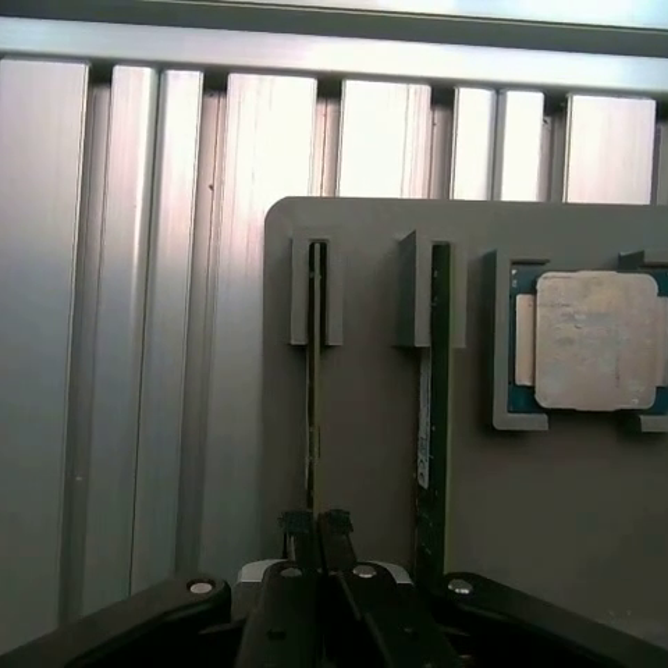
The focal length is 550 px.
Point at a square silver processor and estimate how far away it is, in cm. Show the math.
Position in the image: (600, 337)
Opposite edges: (599, 411), (604, 272)
Size in the image = √((604 - 599)² + (411 - 272)²) = 139 px
Actual size ≈ 4.3 cm
Depth = focal length · actual size / size in the image = 550 · 4.3 / 139 = 17.0 cm
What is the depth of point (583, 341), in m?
0.17
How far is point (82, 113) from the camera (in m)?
0.19
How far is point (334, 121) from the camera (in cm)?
19.4
